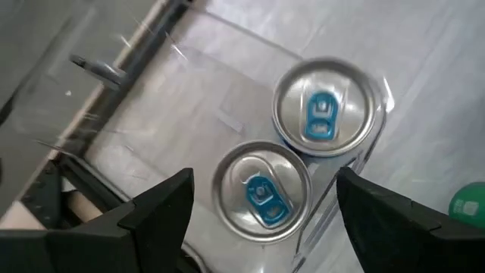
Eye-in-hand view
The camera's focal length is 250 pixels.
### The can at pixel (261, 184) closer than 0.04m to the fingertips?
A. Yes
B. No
A.

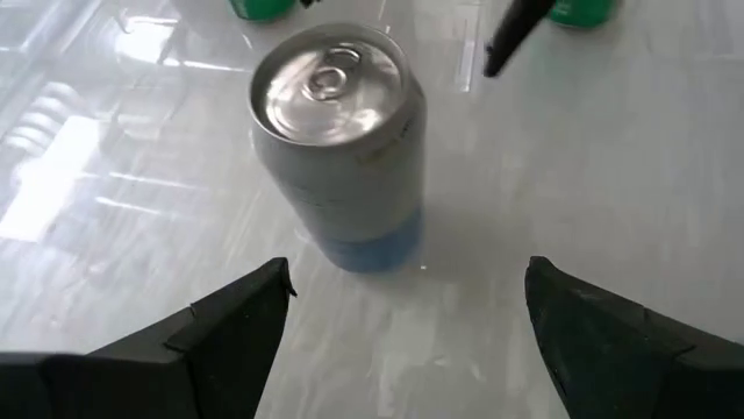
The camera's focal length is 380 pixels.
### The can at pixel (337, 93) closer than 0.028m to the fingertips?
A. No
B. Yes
A.

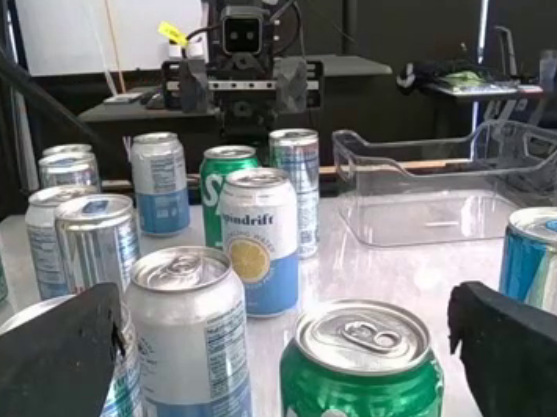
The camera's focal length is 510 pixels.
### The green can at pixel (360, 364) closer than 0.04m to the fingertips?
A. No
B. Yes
A.

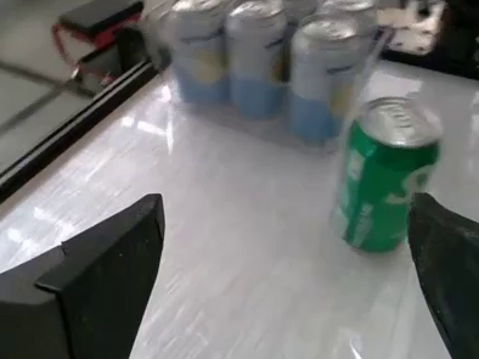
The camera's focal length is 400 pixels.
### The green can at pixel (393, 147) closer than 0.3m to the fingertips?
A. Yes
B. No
A.

